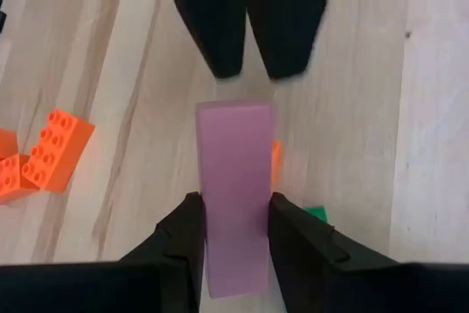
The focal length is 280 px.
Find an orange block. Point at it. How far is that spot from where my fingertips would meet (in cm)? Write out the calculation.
Where the fingertips would meet: pixel (239, 206), depth ≈ 10.9 cm
Orange block: pixel (48, 169), depth ≈ 22.5 cm
Ahead = object depth - fingertip depth = 22.5 - 10.9 = 11.6 cm
Right of the fingertips ≈ -14.2 cm
Down from the fingertips ≈ -0.9 cm
Distance = √(ahead² + right² + down²) = √(11.6² + (-14.2)² + (-0.9)²) = 18.4 cm
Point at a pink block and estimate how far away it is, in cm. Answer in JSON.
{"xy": [233, 122], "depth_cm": 8.8}
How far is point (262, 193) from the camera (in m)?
0.097
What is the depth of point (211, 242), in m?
0.100
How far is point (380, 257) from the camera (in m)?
0.062
